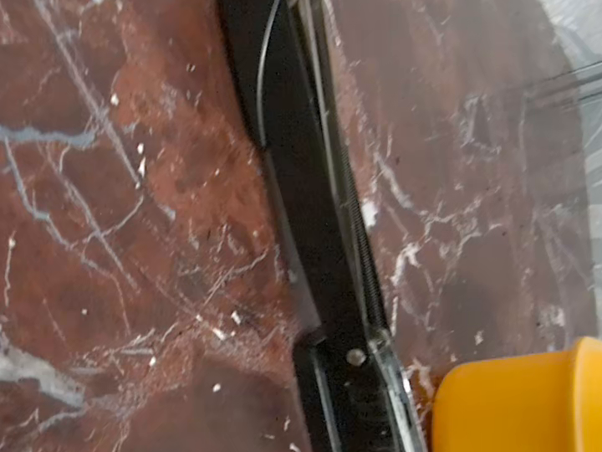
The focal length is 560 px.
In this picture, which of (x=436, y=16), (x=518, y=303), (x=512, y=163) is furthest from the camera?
(x=512, y=163)

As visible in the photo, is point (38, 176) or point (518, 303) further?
point (518, 303)

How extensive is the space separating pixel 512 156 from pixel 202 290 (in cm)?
42.2

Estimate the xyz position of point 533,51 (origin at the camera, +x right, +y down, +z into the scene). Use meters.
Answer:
(0.209, -0.152, 0.685)

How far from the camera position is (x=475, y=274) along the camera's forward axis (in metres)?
0.433

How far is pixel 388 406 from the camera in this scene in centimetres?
22.0

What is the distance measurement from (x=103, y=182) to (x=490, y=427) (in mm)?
228

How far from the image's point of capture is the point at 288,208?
226 millimetres

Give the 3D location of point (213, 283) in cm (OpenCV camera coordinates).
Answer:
(-3.0, 1.8, 19.3)

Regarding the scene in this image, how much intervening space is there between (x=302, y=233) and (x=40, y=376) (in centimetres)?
12.1

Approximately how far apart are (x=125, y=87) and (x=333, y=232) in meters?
0.090

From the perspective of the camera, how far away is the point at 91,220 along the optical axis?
0.152 metres

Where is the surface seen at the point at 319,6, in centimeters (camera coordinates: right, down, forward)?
(0.3, -7.1, 22.5)

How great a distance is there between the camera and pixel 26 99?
14.0 cm

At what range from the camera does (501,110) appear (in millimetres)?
546

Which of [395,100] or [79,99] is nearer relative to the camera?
[79,99]

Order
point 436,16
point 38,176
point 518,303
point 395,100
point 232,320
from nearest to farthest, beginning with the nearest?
point 38,176, point 232,320, point 395,100, point 436,16, point 518,303

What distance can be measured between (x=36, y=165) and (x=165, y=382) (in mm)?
71

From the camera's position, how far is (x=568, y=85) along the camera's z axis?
2.716 feet

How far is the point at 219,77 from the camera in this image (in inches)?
8.58

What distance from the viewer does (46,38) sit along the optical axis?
0.150 meters

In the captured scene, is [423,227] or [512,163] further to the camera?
[512,163]

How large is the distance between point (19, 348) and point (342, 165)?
0.139 metres
